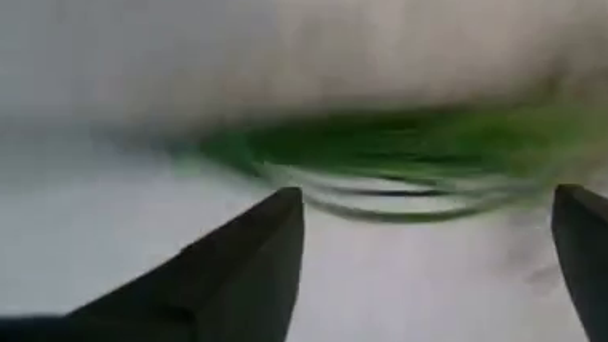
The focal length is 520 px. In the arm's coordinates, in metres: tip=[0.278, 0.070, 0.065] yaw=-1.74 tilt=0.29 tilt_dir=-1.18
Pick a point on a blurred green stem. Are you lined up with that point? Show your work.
Blurred green stem: at (396, 149)
Spot straight below the gripper: (355, 140)
Gap right in the picture ≈ 0.015 m
Gap up in the picture ≈ -0.005 m
Picture right, in the arm's axes = (cos(yaw), sin(yaw)) = (cos(-1.74), sin(-1.74)) = (-0.168, -0.986)
Picture up, in the arm's axes = (-sin(yaw), cos(yaw)) = (0.986, -0.168)
Move = gap right × picture right + gap up × picture up = 0.015 × (-0.168, -0.986) + (-0.005) × (0.986, -0.168) = (-0.007, -0.014) m
New position = tip + move = (0.278, 0.070) + (-0.007, -0.014) = (0.271, 0.056) m
Length of the move = √((-0.007)² + (-0.014)²) = 0.016 m
Lined up (within 0.02 m)? 0.016 < 0.02, so yes
